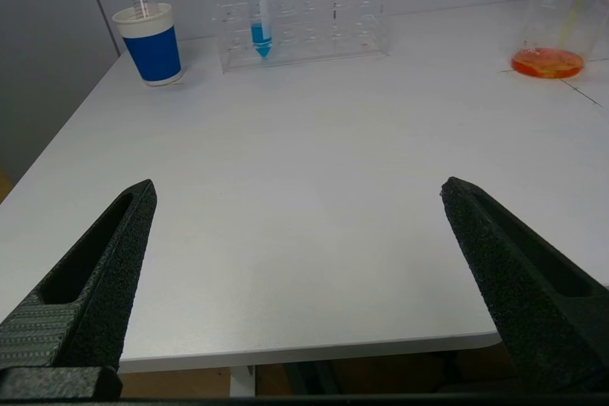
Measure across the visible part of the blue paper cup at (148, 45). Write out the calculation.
Physical span ~ 6.3 cm
Opposite edges: (128, 50), (176, 40)
Span in pixels = sqrt((176 - 128)**2 + (50 - 40)**2) = 49 px
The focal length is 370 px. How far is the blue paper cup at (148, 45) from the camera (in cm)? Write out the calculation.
Distance from the camera = focal length * physical span / span in pixels = 370 * 6.3 / 49 = 47.6 cm
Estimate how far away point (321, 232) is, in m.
0.278
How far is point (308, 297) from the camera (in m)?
0.238
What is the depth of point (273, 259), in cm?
26.4
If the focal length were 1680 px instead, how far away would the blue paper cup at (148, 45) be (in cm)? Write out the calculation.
Distance from the camera = focal length * physical span / span in pixels = 1680 * 6.3 / 49 = 216.0 cm
